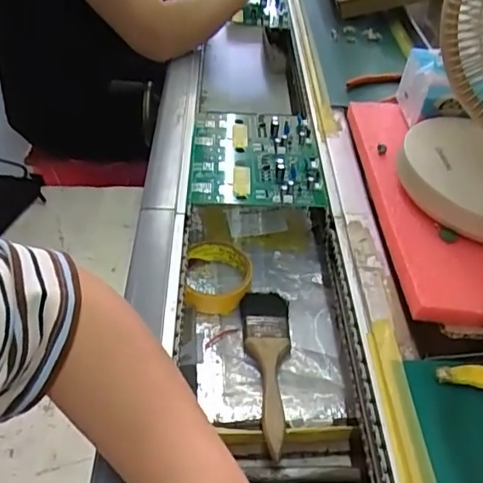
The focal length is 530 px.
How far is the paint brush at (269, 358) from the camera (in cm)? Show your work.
Edge pixels: (264, 293), (274, 461)
Physical size across the line of sight ≈ 16.9 cm
Size in the image = √((274 − 264)² + (461 − 293)²) = 168 px
Distance = focal length × physical size / size in the image = 530 × 16.9 / 168 = 53.3 cm
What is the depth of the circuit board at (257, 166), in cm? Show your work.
Edge pixels: (190, 159), (320, 160)
Physical size across the line of sight ≈ 16.5 cm
Size in the image = √((320 − 190)² + (160 − 159)²) = 130 px
Distance = focal length × physical size / size in the image = 530 × 16.5 / 130 = 67.3 cm
